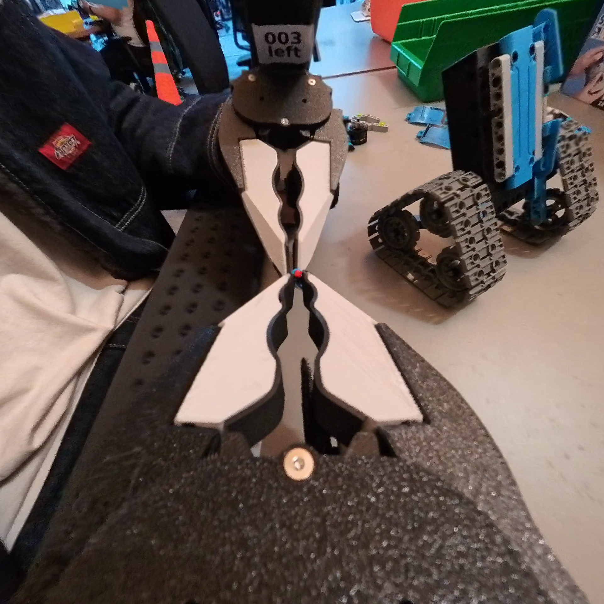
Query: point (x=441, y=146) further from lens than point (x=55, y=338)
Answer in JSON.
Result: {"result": true}
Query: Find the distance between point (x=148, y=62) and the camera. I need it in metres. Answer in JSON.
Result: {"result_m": 2.418}
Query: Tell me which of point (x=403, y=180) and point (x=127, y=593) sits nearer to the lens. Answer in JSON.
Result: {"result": "point (x=127, y=593)"}
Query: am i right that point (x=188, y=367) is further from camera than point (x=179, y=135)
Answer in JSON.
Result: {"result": false}
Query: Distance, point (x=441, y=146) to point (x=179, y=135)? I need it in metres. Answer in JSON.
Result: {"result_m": 0.346}
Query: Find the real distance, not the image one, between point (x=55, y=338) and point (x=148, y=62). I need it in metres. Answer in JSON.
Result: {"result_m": 3.419}
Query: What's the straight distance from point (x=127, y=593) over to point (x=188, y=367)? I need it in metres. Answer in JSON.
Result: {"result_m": 0.048}
